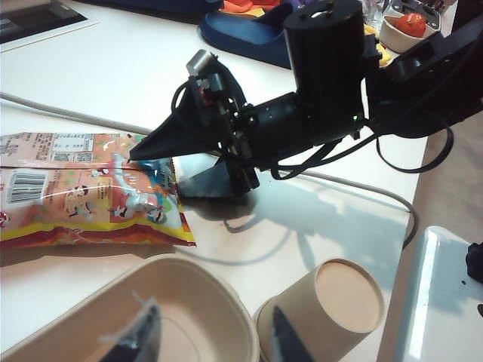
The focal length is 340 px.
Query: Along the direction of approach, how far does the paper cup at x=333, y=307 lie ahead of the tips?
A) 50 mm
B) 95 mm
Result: B
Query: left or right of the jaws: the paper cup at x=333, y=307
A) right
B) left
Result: A
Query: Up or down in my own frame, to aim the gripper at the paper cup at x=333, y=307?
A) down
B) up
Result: A
